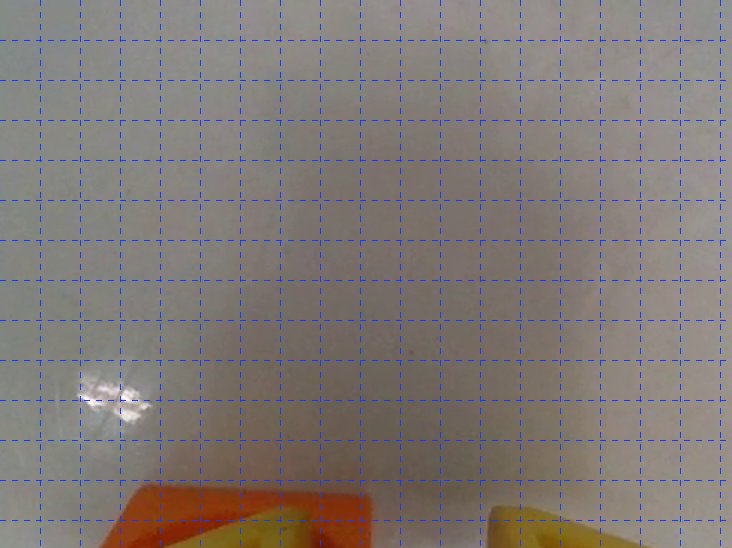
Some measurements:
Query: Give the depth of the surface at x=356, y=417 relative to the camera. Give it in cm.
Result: 10 centimeters
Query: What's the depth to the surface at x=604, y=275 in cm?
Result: 10 centimeters
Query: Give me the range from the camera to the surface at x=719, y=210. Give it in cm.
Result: 9 centimeters
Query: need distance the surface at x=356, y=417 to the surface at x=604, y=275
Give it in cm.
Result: 4 centimeters
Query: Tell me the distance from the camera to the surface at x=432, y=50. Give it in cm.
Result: 9 centimeters
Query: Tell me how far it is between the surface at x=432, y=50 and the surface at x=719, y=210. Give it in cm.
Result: 4 centimeters
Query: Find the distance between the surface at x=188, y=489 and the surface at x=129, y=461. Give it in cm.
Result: 1 centimeter
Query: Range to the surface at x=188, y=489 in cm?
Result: 10 centimeters
